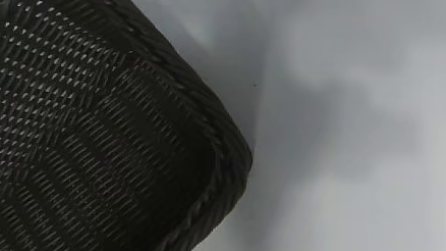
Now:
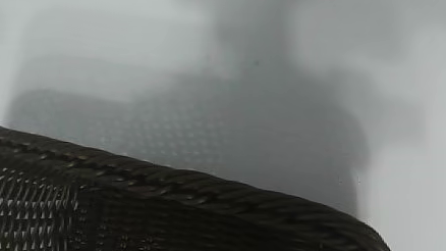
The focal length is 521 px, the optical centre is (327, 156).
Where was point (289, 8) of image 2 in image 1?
[285, 34]
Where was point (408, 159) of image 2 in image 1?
[400, 185]
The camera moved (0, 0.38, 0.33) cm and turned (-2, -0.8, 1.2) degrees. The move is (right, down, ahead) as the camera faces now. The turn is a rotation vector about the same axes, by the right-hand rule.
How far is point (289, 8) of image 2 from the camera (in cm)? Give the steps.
Same point in image 1: (285, 34)
Lens distortion: small
Without the rotation = (285, 34) rotated by (2, 0.8, -1.2) degrees = (289, 16)
Parallax in y = 16 - 8 = 8 px, too small to triangulate
Depth by eye ~ 35.1 cm
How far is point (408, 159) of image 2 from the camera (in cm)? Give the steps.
Same point in image 1: (400, 185)
Lens distortion: small
Without the rotation = (400, 185) rotated by (2, 0.8, -1.2) degrees = (408, 165)
Parallax in y = 165 - 159 = 6 px, too small to triangulate
Depth by eye ~ 31.8 cm
